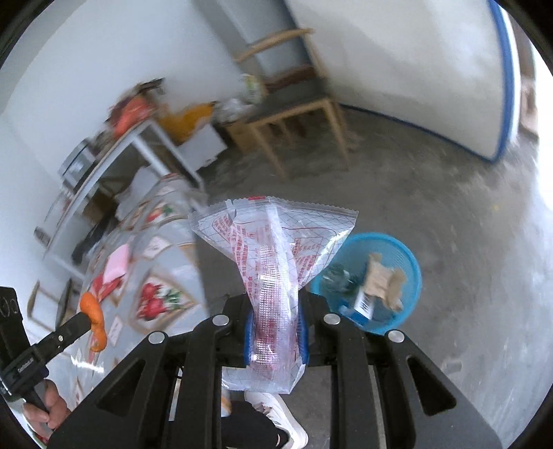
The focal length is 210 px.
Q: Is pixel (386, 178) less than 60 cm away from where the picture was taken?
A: no
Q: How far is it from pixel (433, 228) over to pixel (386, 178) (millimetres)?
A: That's roughly 324 mm.
